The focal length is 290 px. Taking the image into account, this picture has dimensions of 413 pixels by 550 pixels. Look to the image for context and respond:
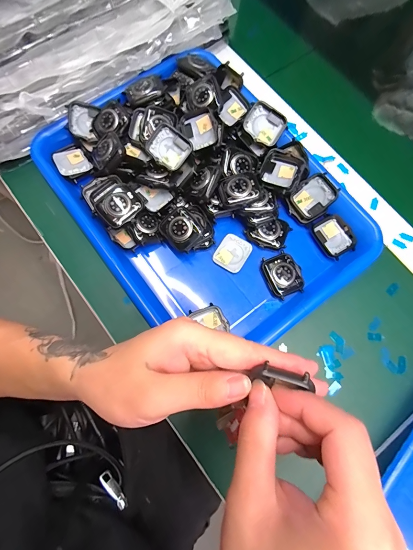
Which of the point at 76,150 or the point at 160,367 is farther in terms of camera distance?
the point at 76,150

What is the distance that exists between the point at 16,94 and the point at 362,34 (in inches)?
74.68

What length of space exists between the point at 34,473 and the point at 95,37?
0.440 m

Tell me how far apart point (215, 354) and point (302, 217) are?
0.214 m

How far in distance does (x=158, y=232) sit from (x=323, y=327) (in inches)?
7.93

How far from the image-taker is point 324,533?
0.120 m

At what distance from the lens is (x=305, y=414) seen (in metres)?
0.151

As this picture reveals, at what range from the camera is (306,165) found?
31.1 centimetres

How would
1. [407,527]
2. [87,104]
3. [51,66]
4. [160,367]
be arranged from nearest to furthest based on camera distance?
1. [160,367]
2. [407,527]
3. [51,66]
4. [87,104]

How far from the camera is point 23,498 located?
268mm

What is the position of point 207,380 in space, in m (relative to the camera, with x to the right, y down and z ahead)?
(0.001, 0.063, 0.174)

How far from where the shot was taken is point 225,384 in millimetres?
173

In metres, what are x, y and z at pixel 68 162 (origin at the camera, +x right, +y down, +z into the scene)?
(-0.155, -0.126, 0.328)

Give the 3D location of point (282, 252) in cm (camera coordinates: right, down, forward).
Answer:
(8.3, -2.4, 31.5)

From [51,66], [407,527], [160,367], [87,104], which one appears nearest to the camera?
[160,367]

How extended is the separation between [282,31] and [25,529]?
1.451 meters

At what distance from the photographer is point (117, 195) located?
294 mm

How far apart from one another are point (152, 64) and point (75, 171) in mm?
155

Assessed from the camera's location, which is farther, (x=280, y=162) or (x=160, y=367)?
(x=280, y=162)

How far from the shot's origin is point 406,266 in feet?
1.061

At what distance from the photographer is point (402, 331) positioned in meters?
0.306

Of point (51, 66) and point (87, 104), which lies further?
point (87, 104)

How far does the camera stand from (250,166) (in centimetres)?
31.5
